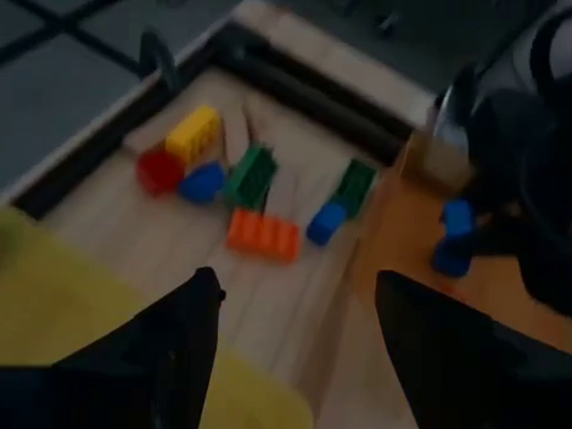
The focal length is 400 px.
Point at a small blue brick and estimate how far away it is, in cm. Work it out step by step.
Pixel: (329, 219)
Endpoints: (311, 241), (339, 205)
Apparent size = √((339 − 311)² + (241 − 205)²) = 46 px
Physical size ≈ 4.3 cm
Depth = focal length × physical size / apparent size = 400 × 4.3 / 46 = 37.4 cm
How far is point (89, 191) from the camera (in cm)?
35.0
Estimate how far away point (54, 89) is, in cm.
146.4
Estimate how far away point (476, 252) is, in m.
0.317
